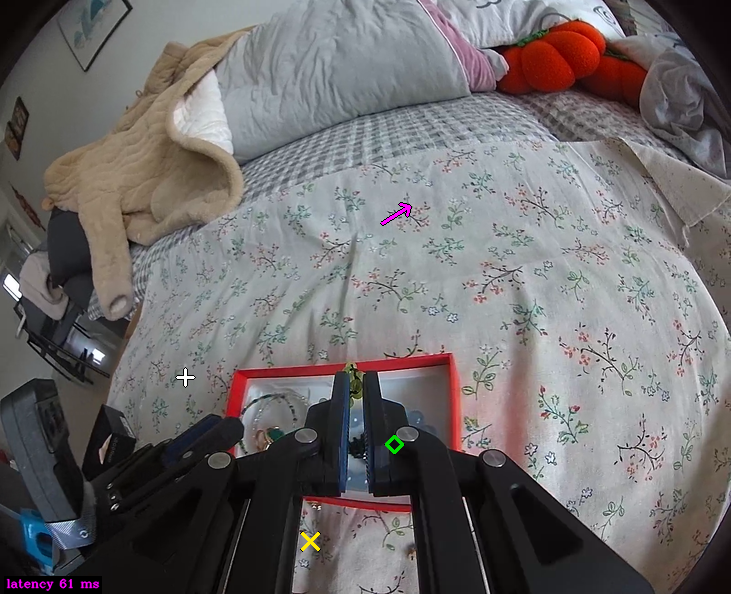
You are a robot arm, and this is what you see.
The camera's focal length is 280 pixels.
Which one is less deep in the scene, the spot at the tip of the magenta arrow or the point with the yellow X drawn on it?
point with the yellow X drawn on it
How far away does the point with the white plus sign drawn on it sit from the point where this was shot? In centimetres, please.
32.9
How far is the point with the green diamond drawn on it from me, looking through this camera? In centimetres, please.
7.2
